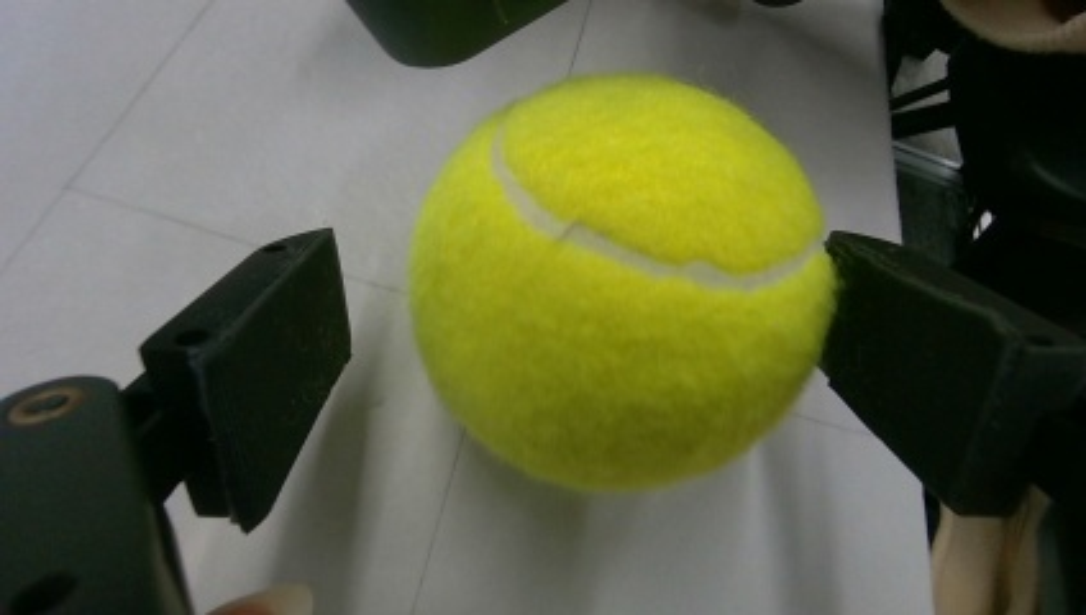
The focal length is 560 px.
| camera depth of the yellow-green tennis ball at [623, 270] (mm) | 64 |
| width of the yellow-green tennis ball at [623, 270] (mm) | 56 |
